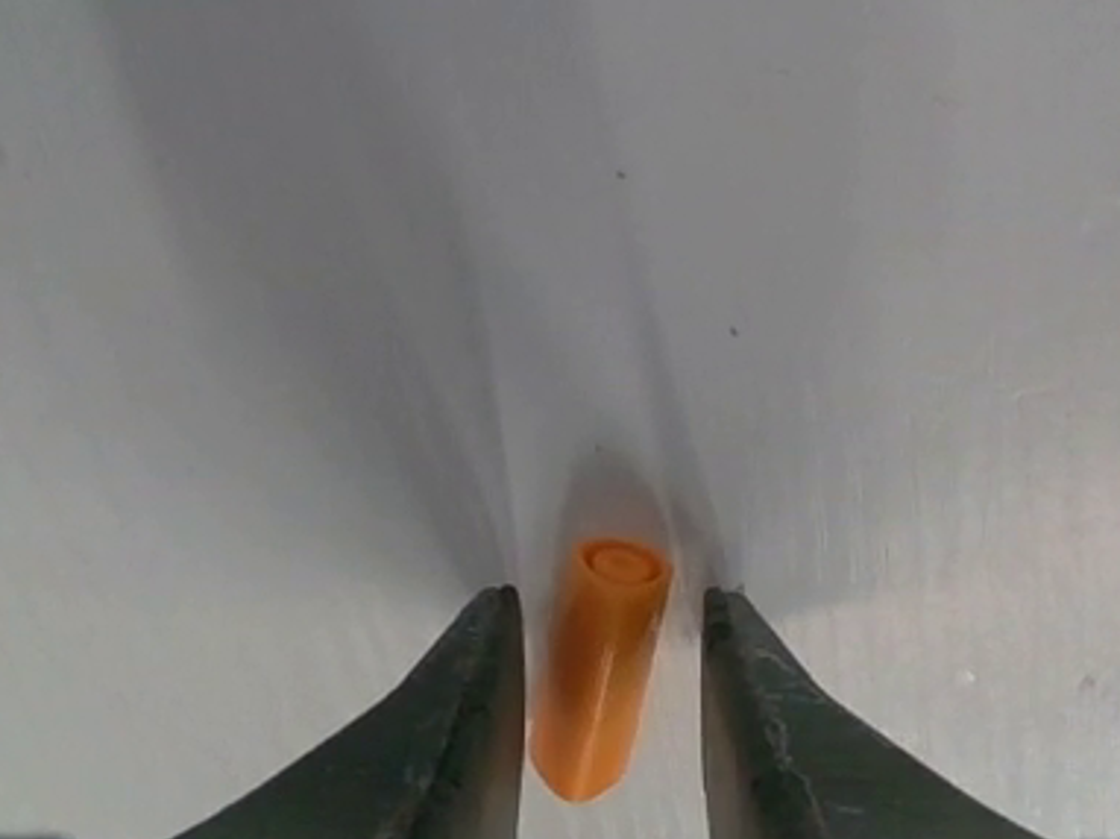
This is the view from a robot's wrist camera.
Q: How much is the width of the orange cap? [meters]
A: 0.012 meters.
Q: What's the range from the camera to the orange cap? [meters]
A: 0.145 meters.
